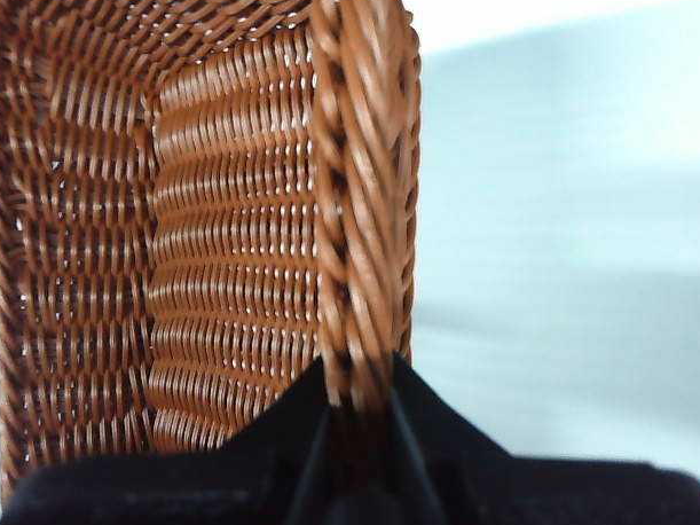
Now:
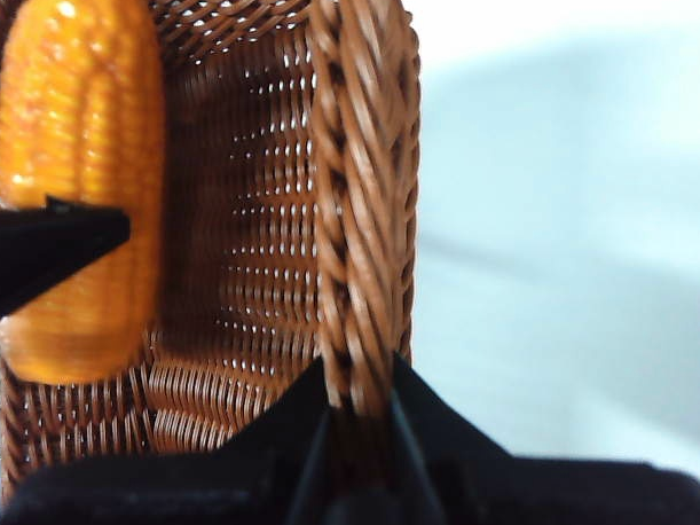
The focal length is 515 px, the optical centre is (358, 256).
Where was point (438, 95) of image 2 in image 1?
hidden
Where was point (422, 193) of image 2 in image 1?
hidden
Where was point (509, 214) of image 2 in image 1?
hidden
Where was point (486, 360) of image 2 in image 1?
hidden
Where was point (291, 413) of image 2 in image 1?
on the gripper
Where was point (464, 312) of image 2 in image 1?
hidden
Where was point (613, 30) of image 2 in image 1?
hidden
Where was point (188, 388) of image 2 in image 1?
moved
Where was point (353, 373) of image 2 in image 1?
moved
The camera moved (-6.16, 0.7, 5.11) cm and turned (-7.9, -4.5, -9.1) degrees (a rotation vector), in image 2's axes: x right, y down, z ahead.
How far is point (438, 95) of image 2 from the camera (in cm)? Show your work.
In image 1: hidden, so can't triangulate
Depth ≈ 33.7 cm
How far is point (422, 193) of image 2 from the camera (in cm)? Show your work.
In image 1: hidden, so can't triangulate
Depth ≈ 32.6 cm
